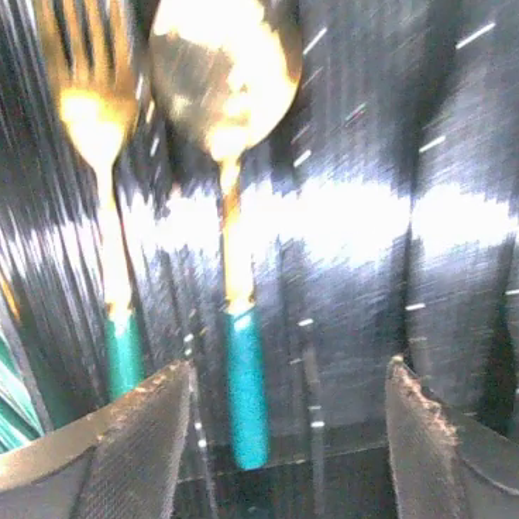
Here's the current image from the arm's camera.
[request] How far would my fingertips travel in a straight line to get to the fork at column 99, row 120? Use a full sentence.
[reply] The gap from the gripper tips to the fork at column 99, row 120 is around 3.5 inches.
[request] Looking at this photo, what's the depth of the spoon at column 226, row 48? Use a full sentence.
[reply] The estimated depth of the spoon at column 226, row 48 from the camera is 5.8 inches.
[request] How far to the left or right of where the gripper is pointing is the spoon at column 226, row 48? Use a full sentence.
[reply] Centering the tool tip on the spoon at column 226, row 48 calls for a sideways translation of 0.6 inches to the left.
